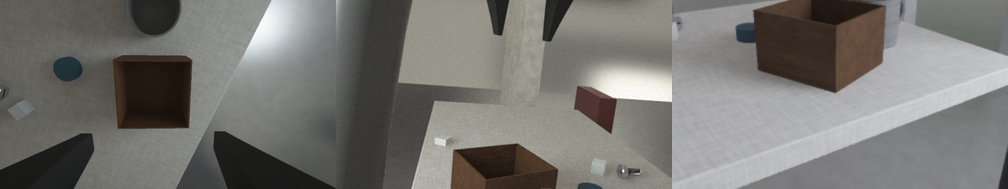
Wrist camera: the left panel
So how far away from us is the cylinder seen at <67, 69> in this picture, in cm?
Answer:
~36.5 cm
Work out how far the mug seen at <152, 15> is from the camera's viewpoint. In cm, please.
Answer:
~36.0 cm
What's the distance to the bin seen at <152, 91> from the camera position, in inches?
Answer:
~15.9 in
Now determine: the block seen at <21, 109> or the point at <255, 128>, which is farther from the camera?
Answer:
The point at <255, 128>
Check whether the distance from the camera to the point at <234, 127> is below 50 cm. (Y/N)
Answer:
N
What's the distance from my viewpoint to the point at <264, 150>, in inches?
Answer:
~47.6 in
